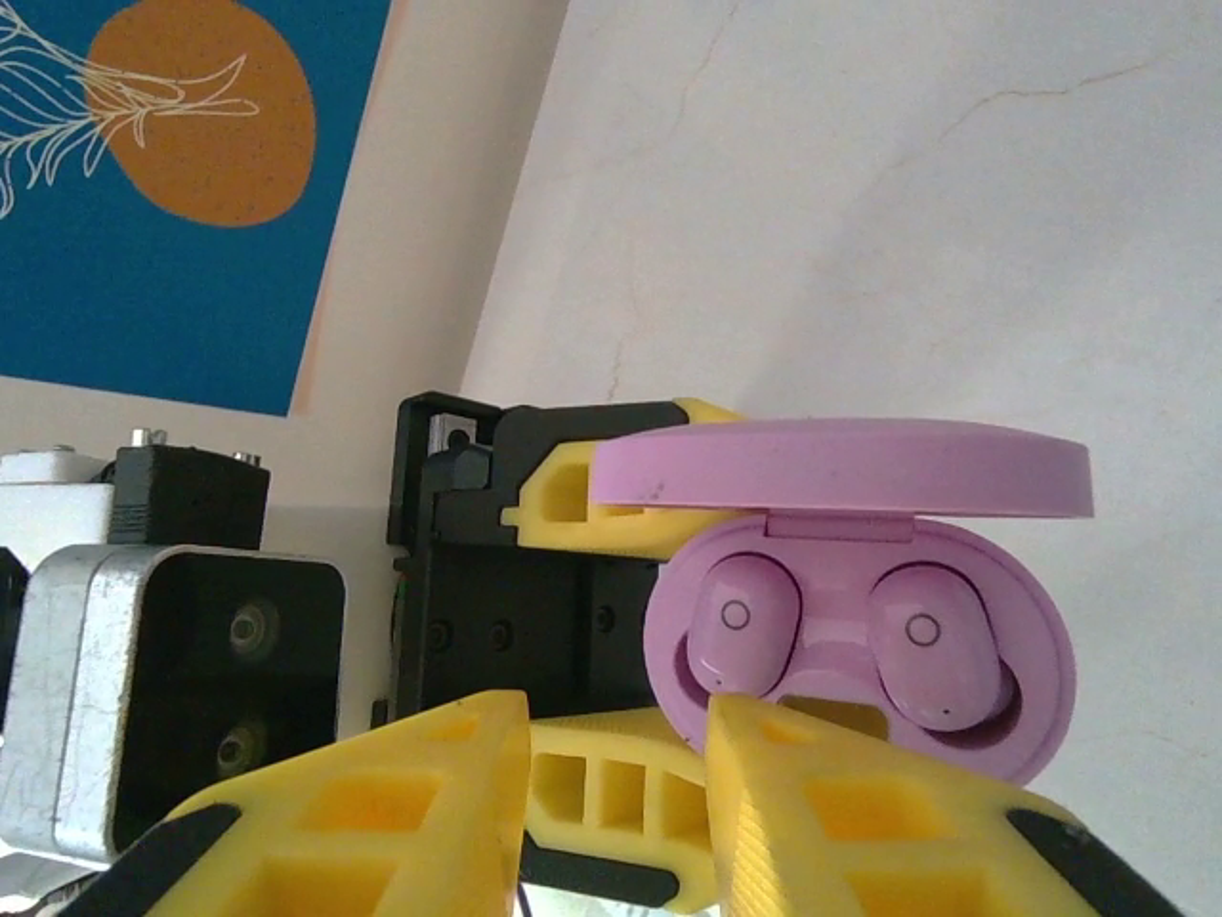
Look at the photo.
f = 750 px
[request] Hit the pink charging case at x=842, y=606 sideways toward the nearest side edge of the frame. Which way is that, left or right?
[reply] right
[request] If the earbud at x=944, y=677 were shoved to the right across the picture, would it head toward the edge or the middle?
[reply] the edge
